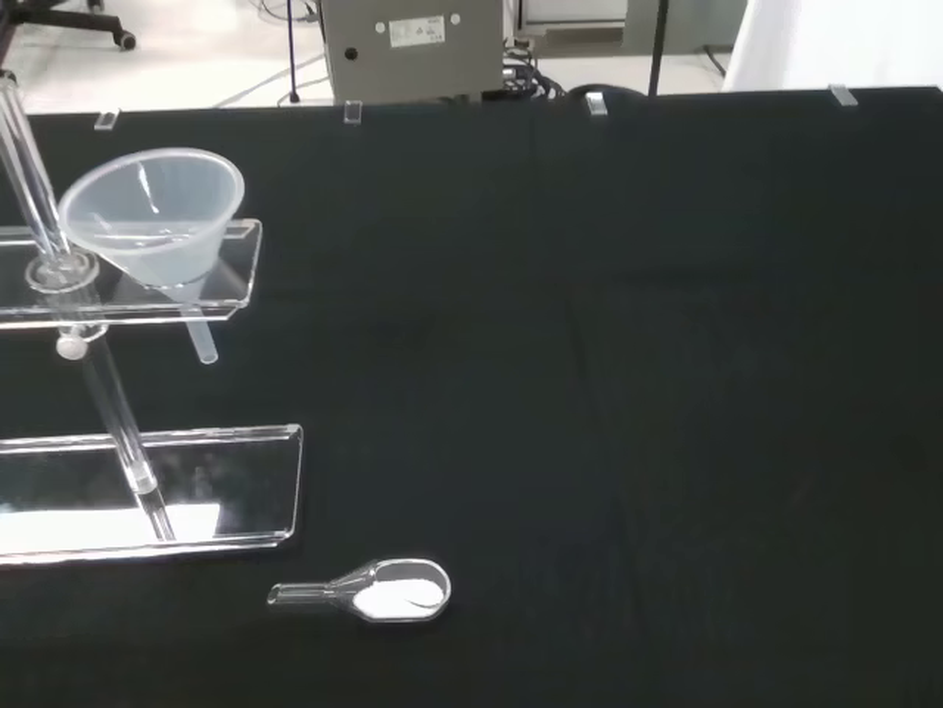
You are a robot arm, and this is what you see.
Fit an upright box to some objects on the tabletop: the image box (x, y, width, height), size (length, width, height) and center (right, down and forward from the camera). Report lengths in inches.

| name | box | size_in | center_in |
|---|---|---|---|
| clear glass scoop | [267, 559, 184, 63] | [4.1, 1.2, 0.7] | [-2.6, 5.6, 20.9] |

